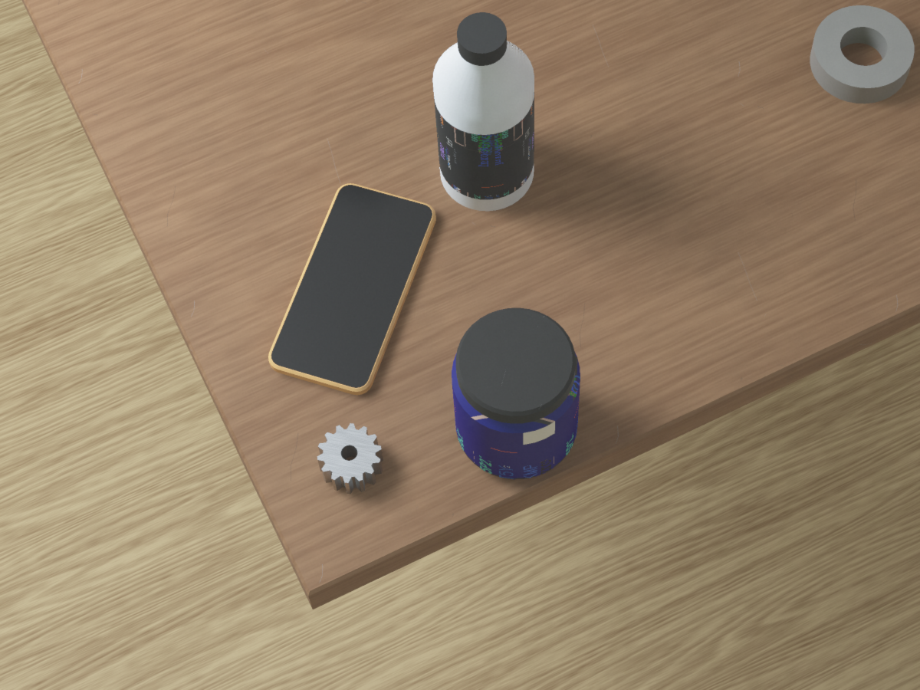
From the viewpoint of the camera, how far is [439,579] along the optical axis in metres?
1.931

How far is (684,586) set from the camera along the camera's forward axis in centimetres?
191.9

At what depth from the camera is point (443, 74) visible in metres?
1.193

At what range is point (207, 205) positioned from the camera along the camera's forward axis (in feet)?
4.261

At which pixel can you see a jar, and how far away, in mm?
(516,393), 1123 mm

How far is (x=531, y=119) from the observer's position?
4.026 feet

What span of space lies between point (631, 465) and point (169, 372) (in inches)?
19.50

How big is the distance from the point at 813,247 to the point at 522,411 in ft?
0.881

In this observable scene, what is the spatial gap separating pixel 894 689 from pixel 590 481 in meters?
0.361

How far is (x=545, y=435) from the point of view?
1147mm

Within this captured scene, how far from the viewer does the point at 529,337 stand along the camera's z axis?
1139mm

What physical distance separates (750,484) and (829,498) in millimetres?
80

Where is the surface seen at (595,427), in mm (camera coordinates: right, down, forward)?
(85, 52, 1218)

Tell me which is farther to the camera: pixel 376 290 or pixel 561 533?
pixel 561 533

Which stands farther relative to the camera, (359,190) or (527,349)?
(359,190)

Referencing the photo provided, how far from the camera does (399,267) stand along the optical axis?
126.4cm

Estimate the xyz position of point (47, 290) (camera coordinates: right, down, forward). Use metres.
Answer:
(-0.446, -0.059, 2.090)

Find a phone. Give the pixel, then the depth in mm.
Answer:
(353, 289), 1258 mm

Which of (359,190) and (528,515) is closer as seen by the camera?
(359,190)
